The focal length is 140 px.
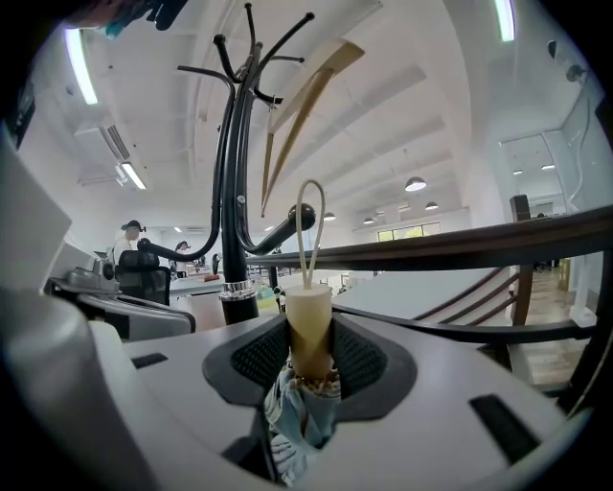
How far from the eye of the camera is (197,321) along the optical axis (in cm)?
55.1

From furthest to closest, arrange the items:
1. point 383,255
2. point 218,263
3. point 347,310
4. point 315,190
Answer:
point 315,190
point 218,263
point 347,310
point 383,255

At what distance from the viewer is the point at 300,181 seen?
4.73 m

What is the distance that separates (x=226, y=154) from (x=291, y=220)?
174 millimetres

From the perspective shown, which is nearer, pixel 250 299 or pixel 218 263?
pixel 250 299

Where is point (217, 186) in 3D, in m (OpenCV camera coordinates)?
(-0.130, -0.083, 0.179)

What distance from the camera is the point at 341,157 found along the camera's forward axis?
359.6 cm

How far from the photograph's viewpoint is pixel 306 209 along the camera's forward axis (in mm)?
110

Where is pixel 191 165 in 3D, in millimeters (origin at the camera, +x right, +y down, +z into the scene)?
(-2895, -1943, 2708)

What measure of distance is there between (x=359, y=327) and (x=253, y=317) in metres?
0.15

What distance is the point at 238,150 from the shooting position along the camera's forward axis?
7.06 inches

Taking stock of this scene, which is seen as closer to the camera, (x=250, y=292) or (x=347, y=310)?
(x=250, y=292)

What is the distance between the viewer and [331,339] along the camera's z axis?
0.10 metres

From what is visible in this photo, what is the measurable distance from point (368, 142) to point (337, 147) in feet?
2.54

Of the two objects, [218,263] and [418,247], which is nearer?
[418,247]

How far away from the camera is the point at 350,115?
7.587ft

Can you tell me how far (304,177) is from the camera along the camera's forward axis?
14.814 ft

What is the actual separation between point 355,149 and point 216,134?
10.644ft

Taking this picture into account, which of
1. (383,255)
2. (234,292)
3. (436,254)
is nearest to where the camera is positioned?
(234,292)

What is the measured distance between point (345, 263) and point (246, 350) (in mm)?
420

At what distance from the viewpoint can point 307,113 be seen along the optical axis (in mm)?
81

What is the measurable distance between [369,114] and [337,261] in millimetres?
3424

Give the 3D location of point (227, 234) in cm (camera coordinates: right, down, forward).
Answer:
(-10.7, -1.3, 17.5)
